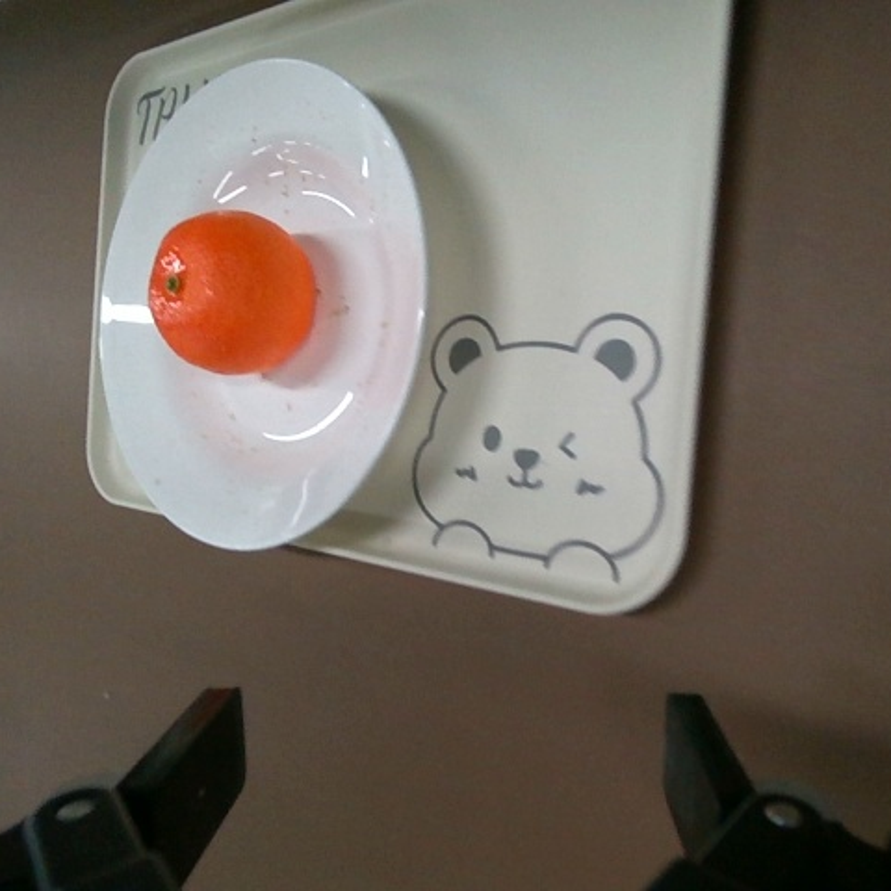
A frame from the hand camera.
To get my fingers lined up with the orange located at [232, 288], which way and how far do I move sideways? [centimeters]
My estimate is 10.4 cm left.
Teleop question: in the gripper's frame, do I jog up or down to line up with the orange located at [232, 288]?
Move up.
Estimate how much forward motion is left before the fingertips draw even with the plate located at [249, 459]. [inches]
That'd be 8.6 in.
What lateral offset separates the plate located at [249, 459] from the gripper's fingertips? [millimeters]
For the plate located at [249, 459]: 122 mm left.
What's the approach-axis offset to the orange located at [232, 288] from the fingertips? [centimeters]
15.4 cm.
